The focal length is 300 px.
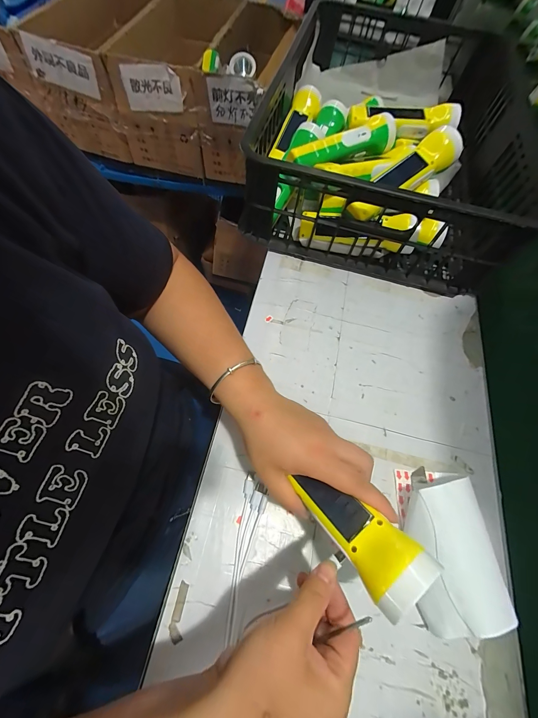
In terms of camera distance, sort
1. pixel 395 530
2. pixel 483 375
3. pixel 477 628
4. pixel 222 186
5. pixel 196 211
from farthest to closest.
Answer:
pixel 196 211 > pixel 222 186 > pixel 483 375 > pixel 477 628 > pixel 395 530

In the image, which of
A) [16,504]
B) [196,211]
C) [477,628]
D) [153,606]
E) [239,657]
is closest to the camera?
[16,504]

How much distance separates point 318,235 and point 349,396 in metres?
0.24

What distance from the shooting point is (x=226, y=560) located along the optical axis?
294 mm

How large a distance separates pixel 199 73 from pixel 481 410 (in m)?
0.81

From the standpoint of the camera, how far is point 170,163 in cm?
78.7

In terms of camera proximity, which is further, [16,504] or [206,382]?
[206,382]

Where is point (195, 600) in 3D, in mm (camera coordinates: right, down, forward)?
(-70, 227, 278)

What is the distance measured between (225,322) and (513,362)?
52.1 cm

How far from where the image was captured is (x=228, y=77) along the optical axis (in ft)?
2.01

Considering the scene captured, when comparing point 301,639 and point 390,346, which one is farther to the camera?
point 390,346

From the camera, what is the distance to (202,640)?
26.6 cm

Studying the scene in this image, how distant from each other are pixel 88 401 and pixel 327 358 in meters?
0.29

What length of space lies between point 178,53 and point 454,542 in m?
1.39

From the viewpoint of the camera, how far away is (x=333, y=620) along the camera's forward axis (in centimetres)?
22.2

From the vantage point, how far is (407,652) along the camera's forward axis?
28.1 cm

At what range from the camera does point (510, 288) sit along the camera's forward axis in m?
0.55

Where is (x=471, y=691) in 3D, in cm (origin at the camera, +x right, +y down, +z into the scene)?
(18.0, 29.7, 27.4)

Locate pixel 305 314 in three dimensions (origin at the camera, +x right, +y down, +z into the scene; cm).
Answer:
(5.1, -6.5, 43.1)

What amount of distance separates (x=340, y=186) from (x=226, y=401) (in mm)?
290

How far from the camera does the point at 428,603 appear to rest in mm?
284

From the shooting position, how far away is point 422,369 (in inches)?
16.22

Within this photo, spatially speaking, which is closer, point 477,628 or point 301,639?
point 301,639
